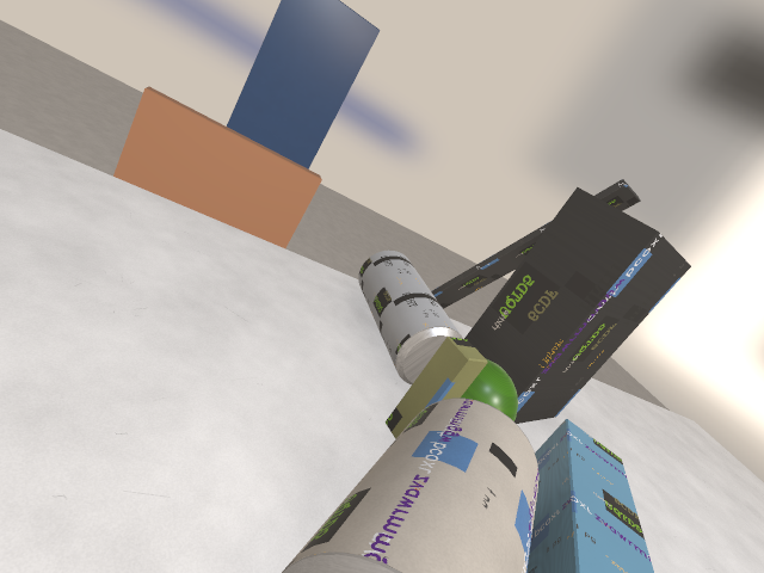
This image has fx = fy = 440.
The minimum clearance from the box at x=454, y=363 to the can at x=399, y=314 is 3.8 centimeters.
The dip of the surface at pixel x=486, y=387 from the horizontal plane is 43 deg.
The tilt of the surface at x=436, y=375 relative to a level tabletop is 90 deg.
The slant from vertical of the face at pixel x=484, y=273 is 28 deg.
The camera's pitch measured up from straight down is 72 deg.
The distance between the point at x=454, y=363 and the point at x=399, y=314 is 9.3 centimeters.
